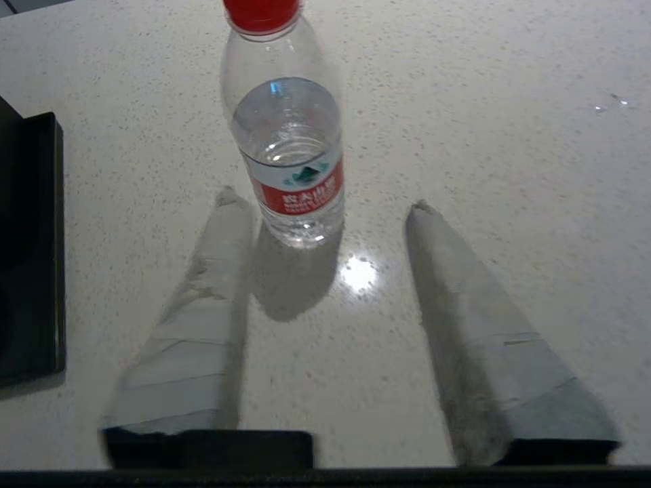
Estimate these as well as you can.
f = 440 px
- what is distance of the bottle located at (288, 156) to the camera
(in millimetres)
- approximately 241 millimetres
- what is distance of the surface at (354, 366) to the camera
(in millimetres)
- approximately 312 millimetres
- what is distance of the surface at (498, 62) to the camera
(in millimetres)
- approximately 414 millimetres
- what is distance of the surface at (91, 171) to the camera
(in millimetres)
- approximately 389 millimetres
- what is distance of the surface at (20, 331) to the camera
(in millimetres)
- approximately 325 millimetres
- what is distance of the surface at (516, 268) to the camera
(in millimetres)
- approximately 335 millimetres
